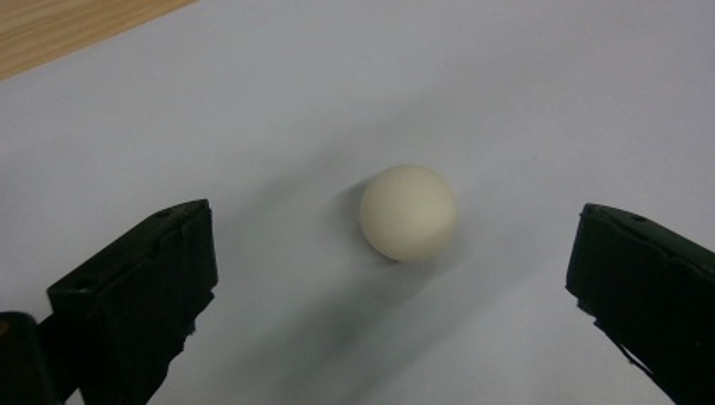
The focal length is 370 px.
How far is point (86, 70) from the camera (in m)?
0.197
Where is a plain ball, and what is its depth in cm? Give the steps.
Location: (408, 205)
Edge pixels: (360, 213), (456, 213)
Span in pixels = 456 - 360 = 96 px
Physical span ≈ 3.8 cm
Depth = focal length × physical span / span in pixels = 370 × 3.8 / 96 = 14.6 cm
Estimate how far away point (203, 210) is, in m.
0.082
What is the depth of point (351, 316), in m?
0.156
